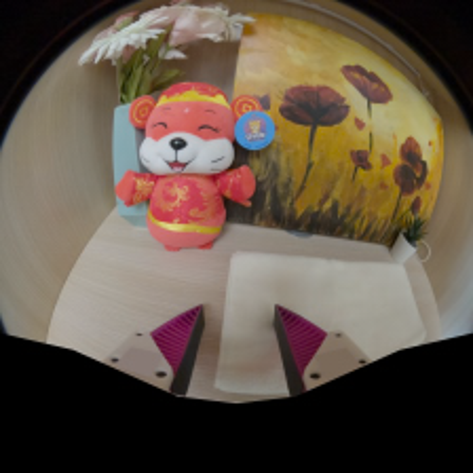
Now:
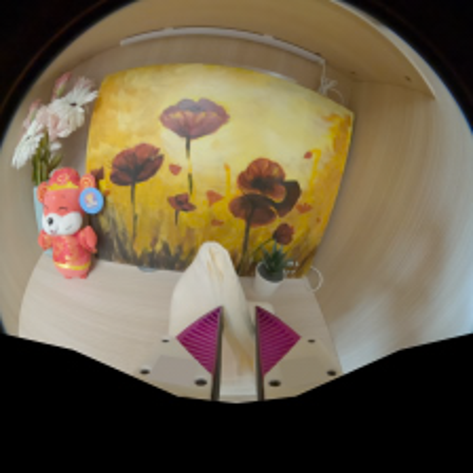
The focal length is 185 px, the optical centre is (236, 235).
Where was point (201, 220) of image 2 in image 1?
[373, 181]
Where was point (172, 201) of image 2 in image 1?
[353, 155]
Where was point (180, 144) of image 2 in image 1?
[362, 102]
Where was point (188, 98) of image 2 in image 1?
[362, 66]
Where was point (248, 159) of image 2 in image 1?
[405, 134]
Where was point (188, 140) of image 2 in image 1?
[369, 101]
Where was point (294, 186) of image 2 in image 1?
[425, 166]
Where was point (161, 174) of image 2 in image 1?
[346, 124]
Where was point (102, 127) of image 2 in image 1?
[264, 53]
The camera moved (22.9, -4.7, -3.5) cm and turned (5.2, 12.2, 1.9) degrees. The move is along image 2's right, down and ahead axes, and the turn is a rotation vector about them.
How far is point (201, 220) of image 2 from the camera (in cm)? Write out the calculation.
Same point in image 1: (373, 181)
Lens distortion: too large to triangulate
Estimated depth ≈ 31.6 cm
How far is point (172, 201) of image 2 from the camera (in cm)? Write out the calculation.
Same point in image 1: (353, 155)
Lens distortion: too large to triangulate
Estimated depth ≈ 29.3 cm
